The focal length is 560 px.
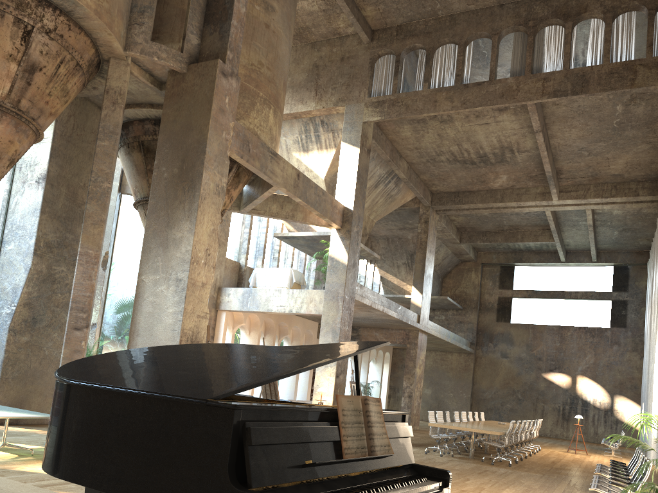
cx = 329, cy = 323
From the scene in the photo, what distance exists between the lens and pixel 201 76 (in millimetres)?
9393

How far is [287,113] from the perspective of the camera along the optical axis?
17.1 metres

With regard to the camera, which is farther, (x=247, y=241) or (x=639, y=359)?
(x=639, y=359)

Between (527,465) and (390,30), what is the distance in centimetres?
1225

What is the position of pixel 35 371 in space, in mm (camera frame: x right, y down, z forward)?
(-5627, 933, 10832)

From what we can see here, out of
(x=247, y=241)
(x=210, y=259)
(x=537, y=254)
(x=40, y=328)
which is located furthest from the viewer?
(x=537, y=254)

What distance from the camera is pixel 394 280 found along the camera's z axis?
96.3 feet

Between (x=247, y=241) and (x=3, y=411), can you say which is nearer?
(x=3, y=411)

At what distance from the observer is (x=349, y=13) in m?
14.9

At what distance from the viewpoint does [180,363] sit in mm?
2331

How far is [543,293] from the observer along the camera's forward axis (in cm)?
2910

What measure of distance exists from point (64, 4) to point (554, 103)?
39.2ft

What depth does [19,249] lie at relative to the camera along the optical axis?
10510 millimetres

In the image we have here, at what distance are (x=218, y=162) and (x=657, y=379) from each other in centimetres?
1449

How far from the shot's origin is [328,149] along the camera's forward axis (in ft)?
57.1

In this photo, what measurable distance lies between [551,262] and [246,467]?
29771 mm

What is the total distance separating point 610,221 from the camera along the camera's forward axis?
921 inches

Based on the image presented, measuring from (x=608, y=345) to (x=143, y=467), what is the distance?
29257mm

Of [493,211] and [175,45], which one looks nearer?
[175,45]

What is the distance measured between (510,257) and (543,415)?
828 cm

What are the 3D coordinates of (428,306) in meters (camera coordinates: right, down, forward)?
(4.00, -0.66, 22.74)

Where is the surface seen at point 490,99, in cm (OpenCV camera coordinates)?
(409, -565, 1429)

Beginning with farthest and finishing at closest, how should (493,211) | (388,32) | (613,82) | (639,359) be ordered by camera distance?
1. (639,359)
2. (493,211)
3. (388,32)
4. (613,82)
